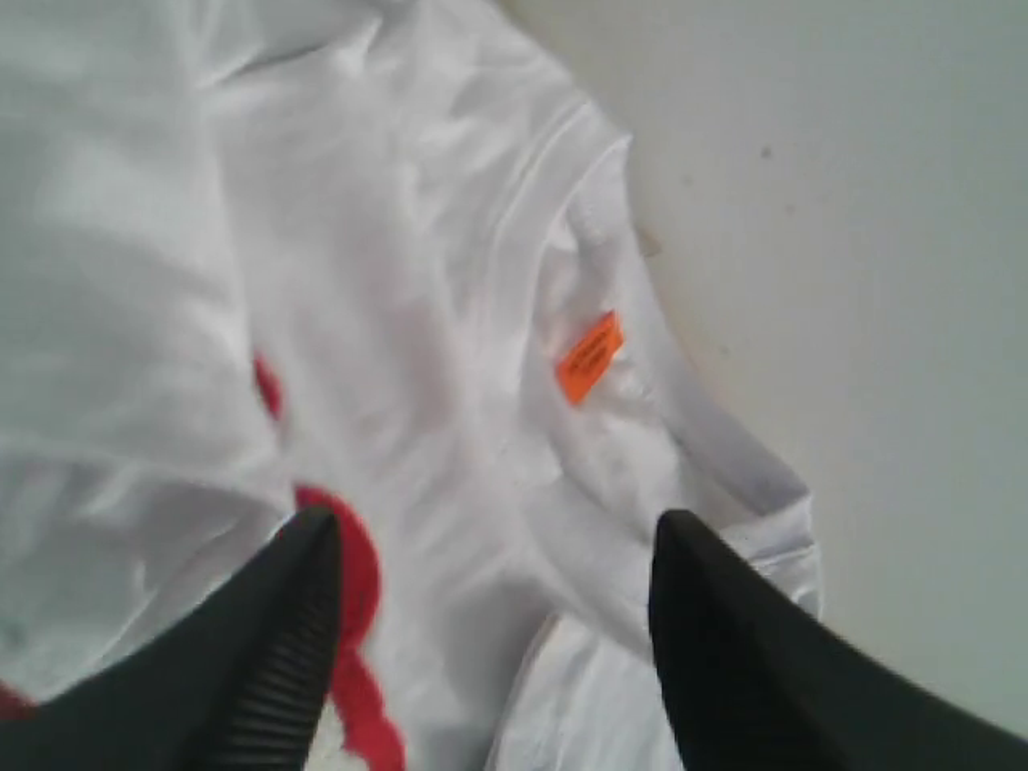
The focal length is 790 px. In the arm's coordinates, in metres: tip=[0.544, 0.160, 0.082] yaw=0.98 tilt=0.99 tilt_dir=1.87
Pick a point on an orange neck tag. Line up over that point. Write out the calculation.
Orange neck tag: at (587, 362)
Spot straight below the gripper: (252, 583)
Gap right in the picture ≈ 0.113 m
Gap up in the picture ≈ 0.079 m
Picture right, in the arm's axes = (cos(yaw), sin(yaw)) = (cos(0.98), sin(0.98)) = (0.557, 0.830)
Picture up, in the arm's axes = (-sin(yaw), cos(yaw)) = (-0.830, 0.557)
Move = gap right × picture right + gap up × picture up = 0.113 × (0.557, 0.830) + 0.079 × (-0.830, 0.557) = (-0.003, 0.138) m
Goal = tip + move = (0.544, 0.160) + (-0.003, 0.138) = (0.541, 0.298) m
Length of the move = √((-0.003)² + 0.138²) = 0.138 m
Lined up before the move (within 0.02 m)? 0.138 ≥ 0.02, so no
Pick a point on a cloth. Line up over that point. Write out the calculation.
Cloth: at (365, 193)
Spot straight below the gripper: (252, 583)
Gap right in the picture ≈ 0.018 m
Gap up in the picture ≈ 0.104 m
Picture right, in the arm's axes = (cos(yaw), sin(yaw)) = (cos(0.98), sin(0.98)) = (0.557, 0.830)
Picture up, in the arm's axes = (-sin(yaw), cos(yaw)) = (-0.830, 0.557)
Move = gap right × picture right + gap up × picture up = 0.018 × (0.557, 0.830) + 0.104 × (-0.830, 0.557) = (-0.076, 0.073) m
Goal = tip + move = (0.544, 0.160) + (-0.076, 0.073) = (0.468, 0.233) m
Length of the move = √((-0.076)² + 0.073²) = 0.105 m
Lined up before the move (within 0.02 m)? 0.105 ≥ 0.02, so no
